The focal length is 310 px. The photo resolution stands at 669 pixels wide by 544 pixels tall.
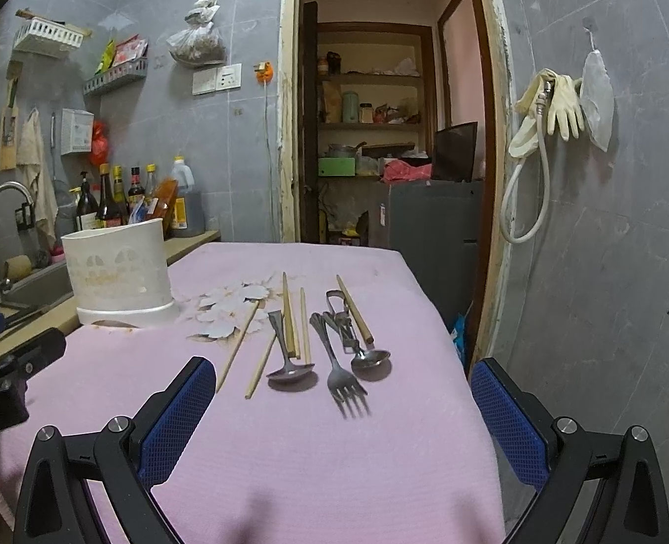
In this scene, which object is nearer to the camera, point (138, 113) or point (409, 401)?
point (409, 401)

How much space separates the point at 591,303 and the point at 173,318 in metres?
0.910

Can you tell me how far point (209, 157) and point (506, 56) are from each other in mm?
1054

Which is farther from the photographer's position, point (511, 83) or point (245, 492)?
point (511, 83)

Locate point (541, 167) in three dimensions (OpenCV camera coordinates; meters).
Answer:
(0.671, -0.341, 0.779)

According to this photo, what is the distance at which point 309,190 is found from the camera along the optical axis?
164.4 centimetres

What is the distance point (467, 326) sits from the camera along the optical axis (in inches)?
48.05

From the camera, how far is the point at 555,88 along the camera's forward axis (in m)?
0.548

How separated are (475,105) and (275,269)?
1.414m

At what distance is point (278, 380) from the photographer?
0.813ft

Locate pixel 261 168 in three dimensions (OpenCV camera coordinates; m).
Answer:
(-0.225, -0.318, 0.885)

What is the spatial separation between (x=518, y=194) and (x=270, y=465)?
101.0 cm

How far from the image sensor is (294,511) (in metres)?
0.130

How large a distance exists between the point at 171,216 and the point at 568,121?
1.156m

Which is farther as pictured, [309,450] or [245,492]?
[309,450]

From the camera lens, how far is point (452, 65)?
1.508 meters

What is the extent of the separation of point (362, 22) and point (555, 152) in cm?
183.3

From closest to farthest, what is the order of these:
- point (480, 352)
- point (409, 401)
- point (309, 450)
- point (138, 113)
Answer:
1. point (309, 450)
2. point (409, 401)
3. point (138, 113)
4. point (480, 352)

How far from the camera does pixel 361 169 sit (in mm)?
2031

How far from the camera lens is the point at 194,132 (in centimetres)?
84.4

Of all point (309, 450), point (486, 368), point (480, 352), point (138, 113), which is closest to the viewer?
point (486, 368)

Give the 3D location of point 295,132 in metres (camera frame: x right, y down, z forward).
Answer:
(-0.125, -0.440, 0.890)

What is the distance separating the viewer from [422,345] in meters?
0.290
